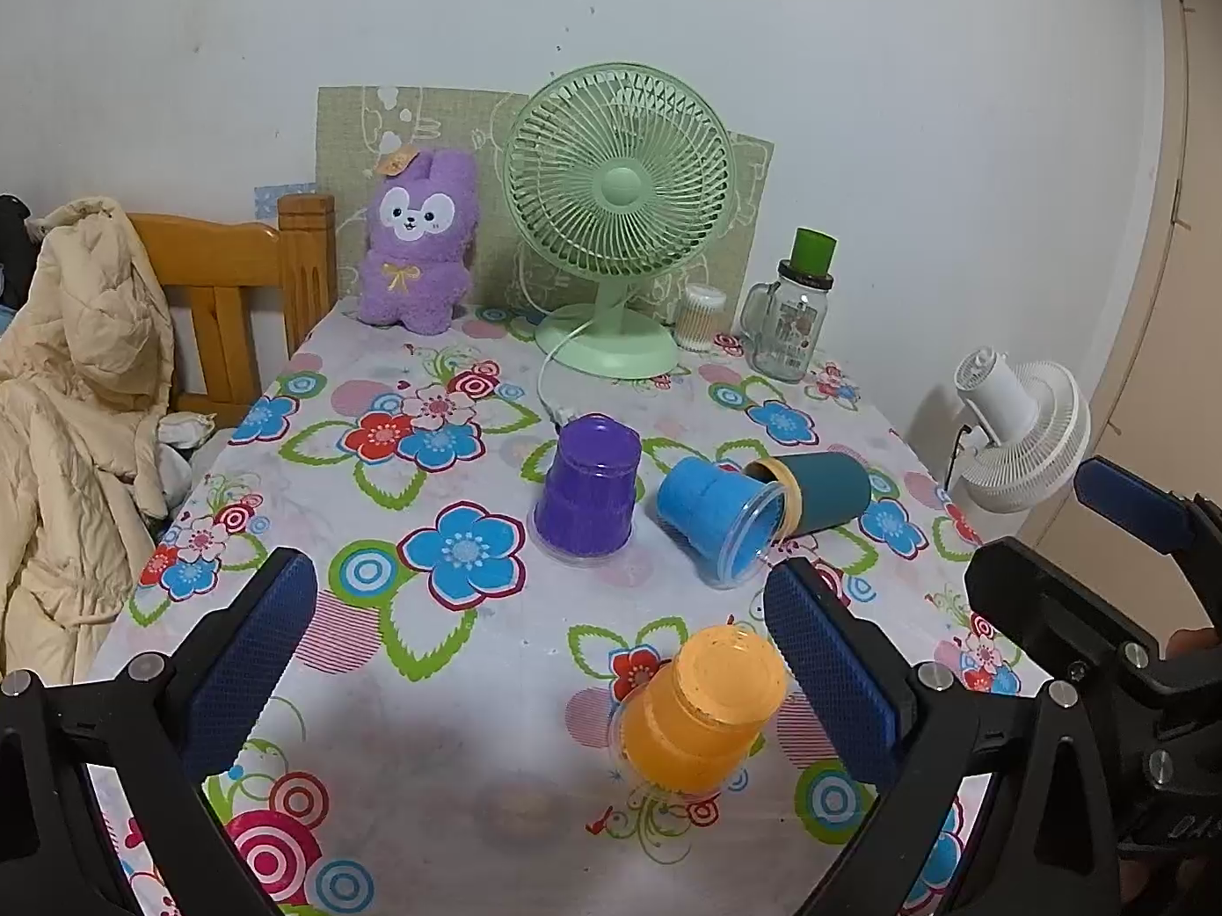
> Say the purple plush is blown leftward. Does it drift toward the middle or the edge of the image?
the edge
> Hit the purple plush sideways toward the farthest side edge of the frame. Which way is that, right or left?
right
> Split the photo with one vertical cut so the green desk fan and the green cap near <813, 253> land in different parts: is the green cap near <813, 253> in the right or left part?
right
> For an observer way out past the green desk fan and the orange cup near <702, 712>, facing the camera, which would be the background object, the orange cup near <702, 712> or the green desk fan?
the orange cup
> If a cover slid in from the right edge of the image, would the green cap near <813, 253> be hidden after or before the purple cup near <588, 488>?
before
